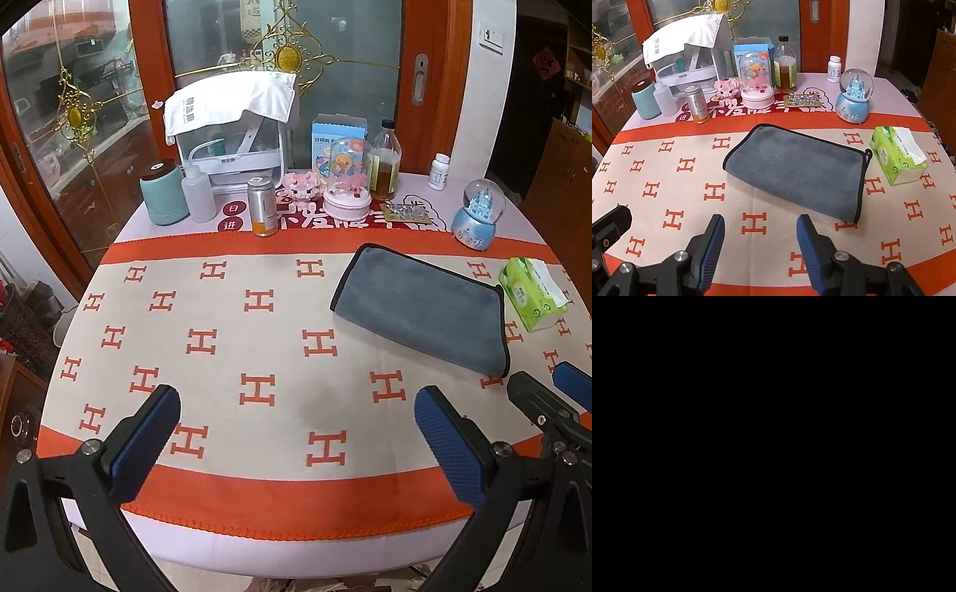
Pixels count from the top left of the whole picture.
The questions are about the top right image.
Operator: the depth at the white appliance located at (687,53)?
Robot: Depth: 564 mm.
Operator: the depth at the green tissue pack located at (898,157)?
Robot: Depth: 356 mm.
Operator: the depth at the teal canister located at (645,100)?
Robot: Depth: 559 mm.
Operator: the depth at point (689,173)?
Robot: Depth: 427 mm.
Operator: the depth at point (663,275)?
Robot: Depth: 58 mm.
Operator: the depth at the snow globe located at (854,100)?
Robot: Depth: 481 mm.
